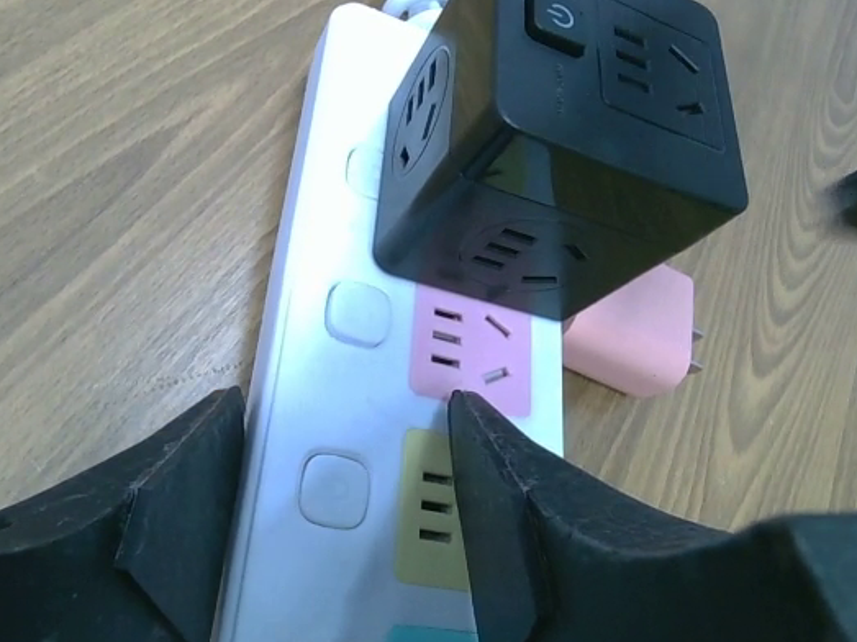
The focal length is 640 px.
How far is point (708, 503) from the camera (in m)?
0.209
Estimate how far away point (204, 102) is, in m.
0.194
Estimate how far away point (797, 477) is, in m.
0.228
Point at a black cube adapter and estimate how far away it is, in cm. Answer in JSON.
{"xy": [561, 143], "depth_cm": 11.1}
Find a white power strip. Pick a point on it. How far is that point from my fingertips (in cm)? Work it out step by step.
Where the fingertips would meet: pixel (346, 403), depth: about 14.9 cm
White power strip: pixel (346, 619), depth: about 12.7 cm
Ahead = object depth - fingertip depth = 12.7 - 14.9 = -2.2 cm
Right of the fingertips: about 0.1 cm
Down from the fingertips: about 4.1 cm
Total distance = sqrt(ahead^2 + right^2 + down^2) = sqrt((-2.2)^2 + 0.1^2 + 4.1^2) = 4.7 cm
